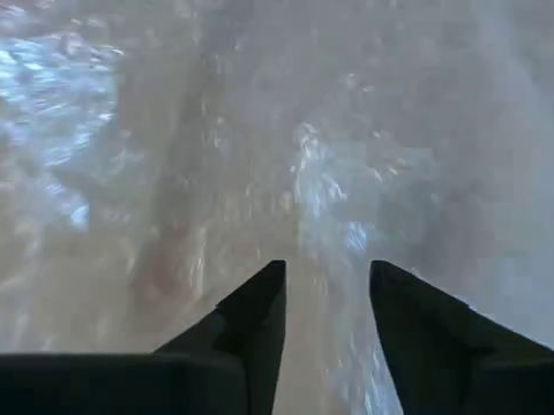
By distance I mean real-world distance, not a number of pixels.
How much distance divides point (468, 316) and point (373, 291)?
0.110 feet

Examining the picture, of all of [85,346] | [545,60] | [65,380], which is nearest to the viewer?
[65,380]

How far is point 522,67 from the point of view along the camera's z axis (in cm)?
17.1

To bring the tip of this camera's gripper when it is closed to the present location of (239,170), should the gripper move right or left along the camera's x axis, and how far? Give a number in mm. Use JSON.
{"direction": "left", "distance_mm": 30}

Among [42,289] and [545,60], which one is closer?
[42,289]

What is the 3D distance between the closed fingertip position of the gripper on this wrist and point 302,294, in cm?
4.2

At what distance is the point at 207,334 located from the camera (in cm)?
6.3

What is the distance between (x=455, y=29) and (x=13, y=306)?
211mm

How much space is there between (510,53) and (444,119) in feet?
0.162

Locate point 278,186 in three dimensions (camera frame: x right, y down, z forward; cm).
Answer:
(0.1, -0.8, 14.9)

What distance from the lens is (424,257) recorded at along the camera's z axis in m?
0.158

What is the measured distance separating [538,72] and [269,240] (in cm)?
15.2

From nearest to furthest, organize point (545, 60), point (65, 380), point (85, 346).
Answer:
point (65, 380), point (85, 346), point (545, 60)

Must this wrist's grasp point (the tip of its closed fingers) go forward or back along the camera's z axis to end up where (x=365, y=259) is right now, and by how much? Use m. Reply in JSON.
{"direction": "forward", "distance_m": 0.044}

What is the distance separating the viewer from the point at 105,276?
0.453 feet

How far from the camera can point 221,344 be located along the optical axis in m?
0.060

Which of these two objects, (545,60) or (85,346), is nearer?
(85,346)

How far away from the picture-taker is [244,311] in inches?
2.85

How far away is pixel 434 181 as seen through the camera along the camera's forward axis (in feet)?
0.526

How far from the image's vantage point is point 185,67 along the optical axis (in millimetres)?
145

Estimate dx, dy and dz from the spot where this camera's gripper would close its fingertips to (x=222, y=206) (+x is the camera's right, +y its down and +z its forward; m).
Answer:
(-0.036, -0.020, 0.037)

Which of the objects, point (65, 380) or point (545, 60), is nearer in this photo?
point (65, 380)

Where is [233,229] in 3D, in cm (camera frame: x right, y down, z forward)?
(-1.6, 0.9, 14.5)

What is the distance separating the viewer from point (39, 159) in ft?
0.447

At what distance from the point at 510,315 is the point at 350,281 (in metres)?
0.079

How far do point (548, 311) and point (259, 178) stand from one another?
0.149m

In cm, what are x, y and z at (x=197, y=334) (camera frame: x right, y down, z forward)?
(-1.3, 2.2, 6.3)
